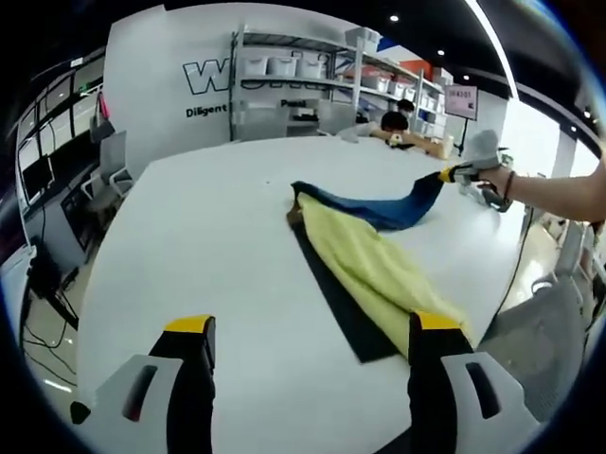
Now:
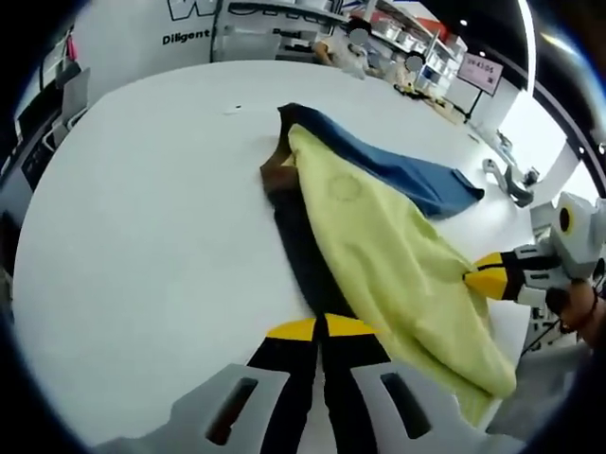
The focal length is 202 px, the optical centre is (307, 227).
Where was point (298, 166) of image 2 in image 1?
[303, 213]
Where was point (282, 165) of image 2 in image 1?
[297, 212]
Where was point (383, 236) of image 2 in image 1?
[342, 237]
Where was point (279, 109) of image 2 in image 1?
[292, 185]
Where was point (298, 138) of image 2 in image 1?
[302, 200]
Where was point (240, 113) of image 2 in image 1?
[268, 186]
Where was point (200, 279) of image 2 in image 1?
[260, 257]
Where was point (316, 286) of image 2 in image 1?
[311, 258]
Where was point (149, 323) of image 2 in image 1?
[233, 273]
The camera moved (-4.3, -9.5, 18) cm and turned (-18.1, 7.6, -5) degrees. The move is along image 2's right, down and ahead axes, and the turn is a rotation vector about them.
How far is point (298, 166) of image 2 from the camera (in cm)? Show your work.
In image 1: (303, 213)
Lens distortion: small
Corrected for the turn = (303, 213) rotated by (18.1, -7.6, 5) degrees = (279, 143)
Shift in y = 143 - 166 = -23 px
Pixels from centre = 143 - 227 = -84 px
Depth = (focal length * move down - pixels from centre * move ahead) / shift = (202 * (-9.5) - (-84) * 18) / (-23) = (-1919 - (-1512)) / (-23) = -407 / (-23) = 17.7 cm
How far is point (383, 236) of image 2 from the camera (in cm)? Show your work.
In image 1: (342, 237)
Lens distortion: small
Corrected for the turn = (342, 237) rotated by (18.1, -7.6, 5) degrees = (317, 174)
Shift in x = 317 - 383 = -66 px
Pixels from centre = 317 - 307 = 10 px
Depth = (focal length * move right - pixels from centre * move ahead) / shift = (202 * (-4.3) - 10 * 18) / (-66) = (-868.6 - 180) / (-66) = -1048.6 / (-66) = 15.9 cm
